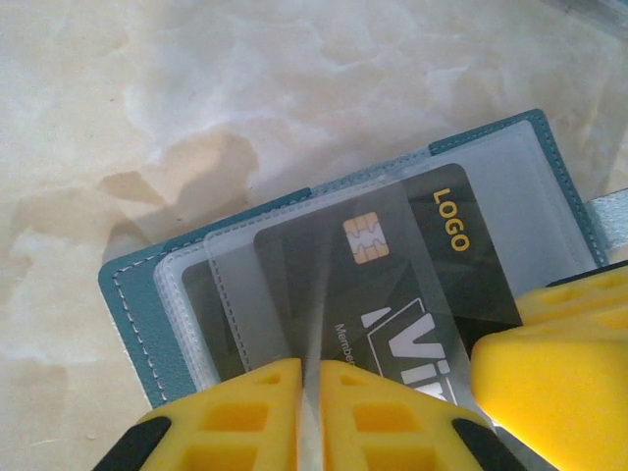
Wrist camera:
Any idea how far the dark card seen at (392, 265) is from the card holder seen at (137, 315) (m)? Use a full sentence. As the crow flies, the dark card seen at (392, 265) to the card holder seen at (137, 315) is 0.06 meters.
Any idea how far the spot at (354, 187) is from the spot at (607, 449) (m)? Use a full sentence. As the crow flies, the spot at (354, 187) to the spot at (607, 449) is 0.07 meters.
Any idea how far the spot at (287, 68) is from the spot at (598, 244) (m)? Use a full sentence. As the crow flies, the spot at (287, 68) to the spot at (598, 244) is 0.11 meters.
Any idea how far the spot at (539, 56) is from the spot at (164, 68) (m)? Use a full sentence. As the crow flies, the spot at (539, 56) to the spot at (164, 68) is 0.15 meters.
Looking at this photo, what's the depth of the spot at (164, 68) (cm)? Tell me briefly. The depth of the spot at (164, 68) is 10 centimeters.
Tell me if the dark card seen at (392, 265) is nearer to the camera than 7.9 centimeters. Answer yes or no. No
